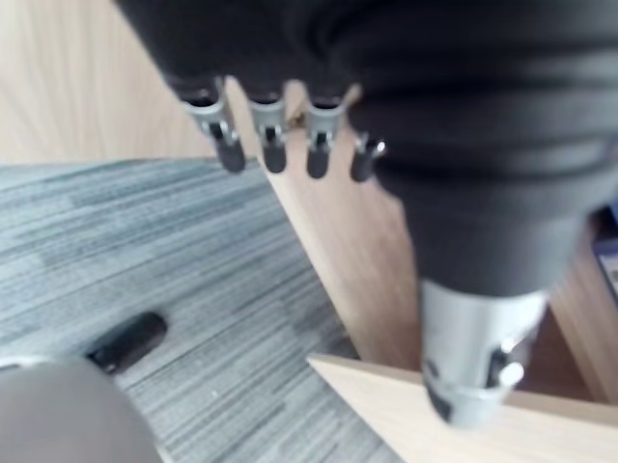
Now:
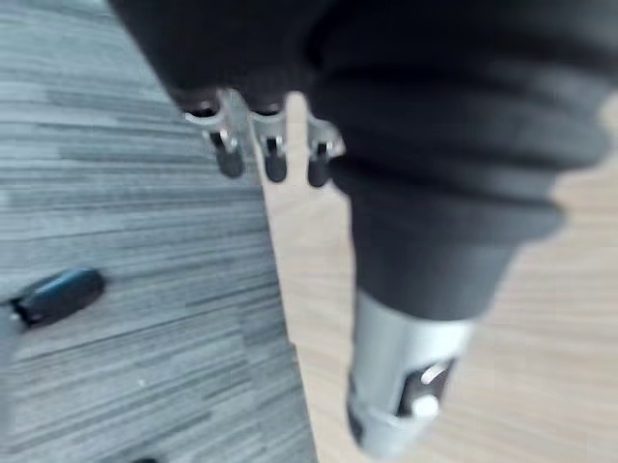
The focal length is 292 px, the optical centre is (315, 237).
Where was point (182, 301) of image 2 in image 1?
[228, 309]
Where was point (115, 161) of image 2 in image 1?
[125, 196]
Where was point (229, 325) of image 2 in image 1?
[276, 319]
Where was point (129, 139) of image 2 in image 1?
[131, 170]
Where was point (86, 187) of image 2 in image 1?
[107, 228]
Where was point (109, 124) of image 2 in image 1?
[109, 162]
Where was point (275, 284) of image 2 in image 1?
[307, 269]
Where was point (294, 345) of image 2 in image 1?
[341, 323]
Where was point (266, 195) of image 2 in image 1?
[273, 187]
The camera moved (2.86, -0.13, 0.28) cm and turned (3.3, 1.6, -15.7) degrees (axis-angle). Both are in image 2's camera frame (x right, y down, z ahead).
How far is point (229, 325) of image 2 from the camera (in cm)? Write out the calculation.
In image 1: (276, 319)
Lens distortion: small
Corrected for the turn = (276, 319) rotated by (-3.3, -1.6, 15.7) degrees = (243, 323)
Shift in x = 243 - 229 = 14 px
Pixels from centre = 243 - 315 = -72 px
Depth = (focal length * move right - pixels from centre * move ahead) / shift = (292 * 2.86 - (-72) * 0.28) / 14 = (835.12 - (-20.16)) / 14 = 855.28 / 14 = 61.1 cm
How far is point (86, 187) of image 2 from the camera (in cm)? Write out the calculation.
In image 1: (107, 228)
Lens distortion: small
Corrected for the turn = (107, 228) rotated by (-3.3, -1.6, 15.7) degrees = (104, 187)
Shift in x = 104 - 86 = 18 px
Pixels from centre = 104 - 315 = -211 px
Depth = (focal length * move right - pixels from centre * move ahead) / shift = (292 * 2.86 - (-211) * 0.28) / 18 = (835.12 - (-59.08)) / 18 = 894.2 / 18 = 49.7 cm
